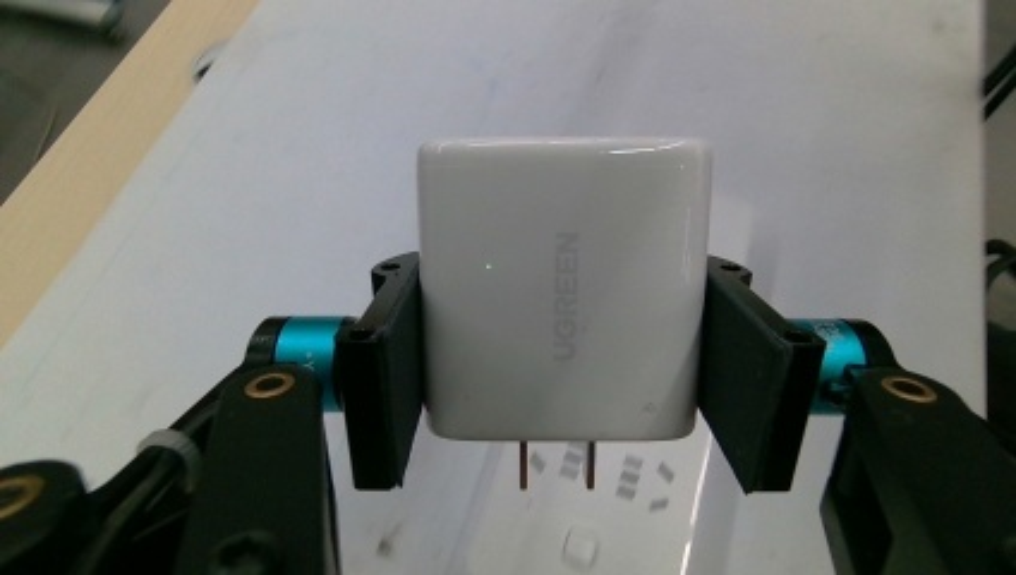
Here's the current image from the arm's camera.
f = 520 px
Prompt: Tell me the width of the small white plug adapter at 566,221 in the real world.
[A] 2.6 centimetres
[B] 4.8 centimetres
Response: B

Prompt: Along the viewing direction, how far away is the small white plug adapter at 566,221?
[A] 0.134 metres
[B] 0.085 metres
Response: B

